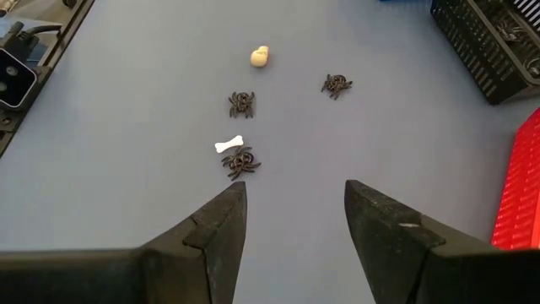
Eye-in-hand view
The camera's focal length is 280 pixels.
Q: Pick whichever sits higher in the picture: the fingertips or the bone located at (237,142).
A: the bone located at (237,142)
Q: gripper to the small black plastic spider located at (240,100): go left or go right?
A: left
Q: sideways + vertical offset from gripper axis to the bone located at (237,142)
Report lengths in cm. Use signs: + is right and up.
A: [-3.9, -2.4]
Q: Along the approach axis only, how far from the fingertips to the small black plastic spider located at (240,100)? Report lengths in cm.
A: 17.0
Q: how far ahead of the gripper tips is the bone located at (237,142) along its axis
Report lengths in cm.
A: 13.8
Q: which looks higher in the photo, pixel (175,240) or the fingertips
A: the fingertips
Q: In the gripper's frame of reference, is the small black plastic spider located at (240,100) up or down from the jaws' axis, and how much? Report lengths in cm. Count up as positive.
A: +0.8
